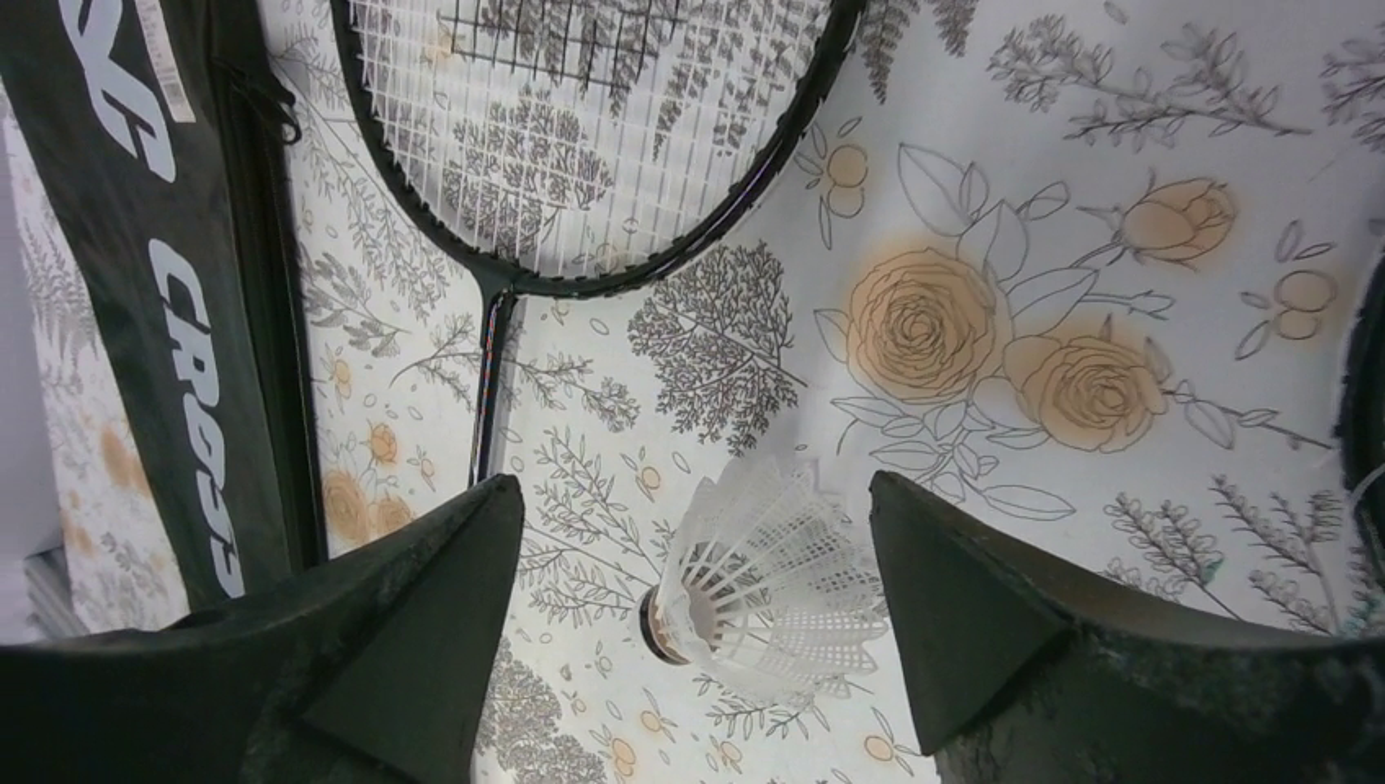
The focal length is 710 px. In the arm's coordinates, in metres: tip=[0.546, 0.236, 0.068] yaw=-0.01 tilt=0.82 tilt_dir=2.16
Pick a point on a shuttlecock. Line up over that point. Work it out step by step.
Shuttlecock: pixel (760, 582)
Where the gripper would land: (806, 423)
Offset right in the image ≈ -0.014 m
Offset up in the image ≈ -0.053 m
Image right, in the arm's axes = (cos(yaw), sin(yaw)) = (cos(-0.01), sin(-0.01)) = (1.000, -0.010)
Image up, in the arm's axes = (-sin(yaw), cos(yaw)) = (0.010, 1.000)
Move = offset right × image right + offset up × image up = -0.014 × (1.000, -0.010) + (-0.053) × (0.010, 1.000) = (-0.015, -0.053) m
Target = tip + move = (0.546, 0.236) + (-0.015, -0.053) = (0.531, 0.183) m
Distance to move = √((-0.015)² + (-0.053)²) = 0.055 m
Lined up before moving (within 0.02 m)? 0.055 ≥ 0.02, so no
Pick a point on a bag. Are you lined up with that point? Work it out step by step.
Bag: pixel (162, 311)
Where the gripper would land: (806, 423)
Offset right in the image ≈ -0.377 m
Offset up in the image ≈ 0.015 m
Image right, in the arm's axes = (cos(yaw), sin(yaw)) = (cos(-0.01), sin(-0.01)) = (1.000, -0.010)
Image up, in the arm's axes = (-sin(yaw), cos(yaw)) = (0.010, 1.000)
Move = offset right × image right + offset up × image up = -0.377 × (1.000, -0.010) + 0.015 × (0.010, 1.000) = (-0.377, 0.019) m
Target = tip + move = (0.546, 0.236) + (-0.377, 0.019) = (0.169, 0.255) m
Distance to move = √((-0.377)² + 0.019²) = 0.377 m
Lined up (within 0.02 m)? 0.377 ≥ 0.02, so no
